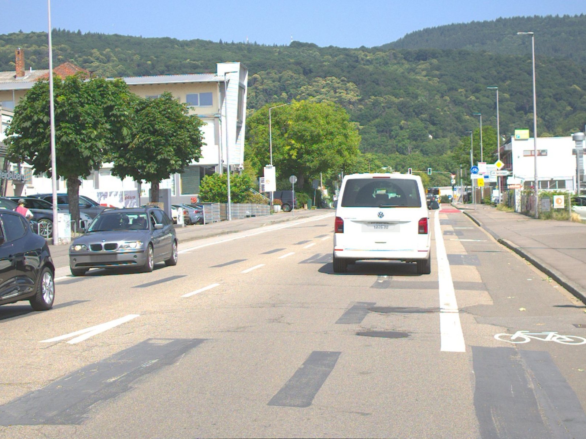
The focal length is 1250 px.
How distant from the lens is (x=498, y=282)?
74.2ft

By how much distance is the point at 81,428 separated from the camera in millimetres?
8353

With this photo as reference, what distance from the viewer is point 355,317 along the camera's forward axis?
16.1 meters

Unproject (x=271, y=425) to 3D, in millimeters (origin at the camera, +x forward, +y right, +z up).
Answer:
(8592, -144, -1404)

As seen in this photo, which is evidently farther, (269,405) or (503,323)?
(503,323)

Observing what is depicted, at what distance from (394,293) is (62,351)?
27.1 feet

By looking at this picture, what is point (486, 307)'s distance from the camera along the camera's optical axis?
1788 cm

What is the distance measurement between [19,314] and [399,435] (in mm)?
9623

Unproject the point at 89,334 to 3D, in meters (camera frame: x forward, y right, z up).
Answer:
(13.92, -2.26, -1.27)

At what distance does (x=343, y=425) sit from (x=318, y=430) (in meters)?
0.26

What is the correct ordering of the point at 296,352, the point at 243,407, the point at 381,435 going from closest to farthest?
the point at 381,435 < the point at 243,407 < the point at 296,352

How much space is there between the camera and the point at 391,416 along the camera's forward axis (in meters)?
9.06

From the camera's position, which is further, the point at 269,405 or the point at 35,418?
the point at 269,405

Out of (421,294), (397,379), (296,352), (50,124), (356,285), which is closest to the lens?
(397,379)

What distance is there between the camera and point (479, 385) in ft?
34.4

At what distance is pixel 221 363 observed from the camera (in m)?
11.7

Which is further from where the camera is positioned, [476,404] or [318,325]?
[318,325]

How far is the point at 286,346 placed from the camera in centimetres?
1287

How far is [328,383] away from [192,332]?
4046 millimetres

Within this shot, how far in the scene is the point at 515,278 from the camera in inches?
923

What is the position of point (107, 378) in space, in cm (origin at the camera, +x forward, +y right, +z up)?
(1068, -158, -134)

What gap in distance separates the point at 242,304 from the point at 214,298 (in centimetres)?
103

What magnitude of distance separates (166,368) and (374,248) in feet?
41.1
